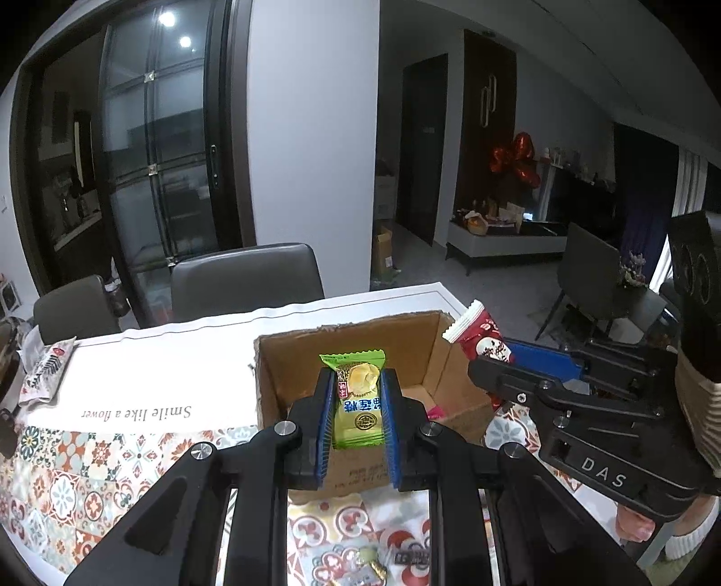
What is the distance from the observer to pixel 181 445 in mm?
310

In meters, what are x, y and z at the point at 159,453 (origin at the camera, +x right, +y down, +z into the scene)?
(-0.292, 0.218, 0.289)

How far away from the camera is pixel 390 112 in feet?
9.456

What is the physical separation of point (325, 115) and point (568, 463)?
133.7 cm

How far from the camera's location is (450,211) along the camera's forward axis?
7.972ft

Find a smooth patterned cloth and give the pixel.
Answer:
(90, 468)

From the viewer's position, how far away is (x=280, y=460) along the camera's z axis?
0.070m

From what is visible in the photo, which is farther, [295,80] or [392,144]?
[392,144]

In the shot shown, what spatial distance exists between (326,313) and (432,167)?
258.7cm

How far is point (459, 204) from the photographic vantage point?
2341 mm

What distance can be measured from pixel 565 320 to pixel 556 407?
7.311 feet

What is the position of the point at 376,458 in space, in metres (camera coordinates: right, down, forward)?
(0.017, 0.133, 0.218)

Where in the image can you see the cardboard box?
(455, 360)

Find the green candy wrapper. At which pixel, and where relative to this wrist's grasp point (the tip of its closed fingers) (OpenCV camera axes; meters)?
[358,405], offset (0.001, 0.009, -0.012)

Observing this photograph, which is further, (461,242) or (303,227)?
(461,242)

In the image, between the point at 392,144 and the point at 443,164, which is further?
the point at 392,144

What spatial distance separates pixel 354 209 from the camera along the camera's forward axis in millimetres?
1328

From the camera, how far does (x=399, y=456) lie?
7.3 centimetres

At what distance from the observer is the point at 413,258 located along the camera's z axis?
2574mm

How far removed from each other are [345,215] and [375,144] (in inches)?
15.48
